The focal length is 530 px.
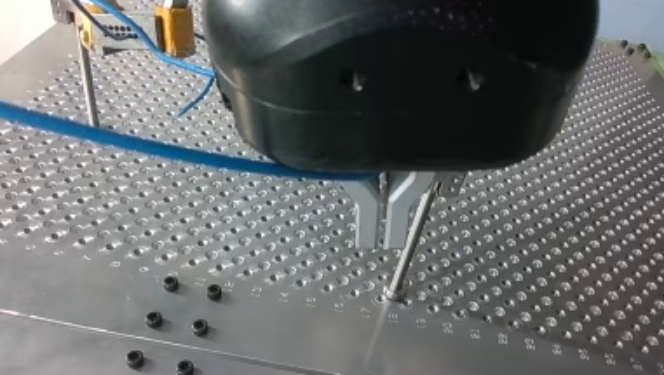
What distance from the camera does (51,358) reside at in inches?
12.38

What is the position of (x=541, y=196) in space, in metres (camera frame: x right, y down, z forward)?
(0.205, 0.009, 0.517)

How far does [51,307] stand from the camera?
341mm

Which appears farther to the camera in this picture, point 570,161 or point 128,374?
point 570,161

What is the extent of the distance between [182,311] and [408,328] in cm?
15.7

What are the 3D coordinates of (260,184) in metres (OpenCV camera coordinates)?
(-0.063, -0.003, 0.468)

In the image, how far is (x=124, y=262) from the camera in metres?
0.379

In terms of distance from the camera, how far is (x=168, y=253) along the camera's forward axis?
1.285 feet

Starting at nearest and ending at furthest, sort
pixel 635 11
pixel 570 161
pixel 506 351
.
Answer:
pixel 506 351 → pixel 570 161 → pixel 635 11

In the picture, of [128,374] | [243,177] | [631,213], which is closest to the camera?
[128,374]

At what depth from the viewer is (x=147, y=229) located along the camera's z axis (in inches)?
16.05

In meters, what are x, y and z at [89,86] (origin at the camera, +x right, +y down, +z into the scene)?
(-0.205, -0.085, 0.456)

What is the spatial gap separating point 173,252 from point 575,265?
1.083 ft

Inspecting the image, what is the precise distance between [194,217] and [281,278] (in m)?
0.091

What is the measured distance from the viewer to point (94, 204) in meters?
0.419

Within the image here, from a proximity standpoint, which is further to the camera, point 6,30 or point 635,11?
point 6,30

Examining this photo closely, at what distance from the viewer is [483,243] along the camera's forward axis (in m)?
0.454

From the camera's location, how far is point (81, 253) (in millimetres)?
379

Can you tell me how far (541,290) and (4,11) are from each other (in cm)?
163.2

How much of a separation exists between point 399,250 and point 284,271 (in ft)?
0.320

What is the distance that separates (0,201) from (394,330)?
31.0 centimetres

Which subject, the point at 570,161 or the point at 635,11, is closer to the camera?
the point at 570,161

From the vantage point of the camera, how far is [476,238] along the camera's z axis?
1.501ft
